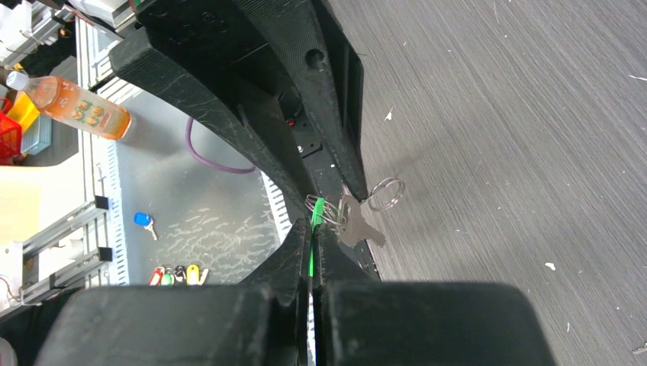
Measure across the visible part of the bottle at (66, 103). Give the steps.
Real span ~ 7.5 cm
Edges: (59, 120), (76, 85)
Apparent span = sqrt((76 - 59)**2 + (120 - 85)**2) = 39 px
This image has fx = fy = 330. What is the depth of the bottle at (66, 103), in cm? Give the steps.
Distance = focal length * real span / apparent span = 330 * 7.5 / 39 = 63.5 cm
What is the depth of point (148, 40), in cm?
11.5
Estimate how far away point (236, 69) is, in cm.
16.3
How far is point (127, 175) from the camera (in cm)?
70.0
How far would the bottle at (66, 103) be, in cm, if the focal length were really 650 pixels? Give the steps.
Distance = focal length * real span / apparent span = 650 * 7.5 / 39 = 125.0 cm
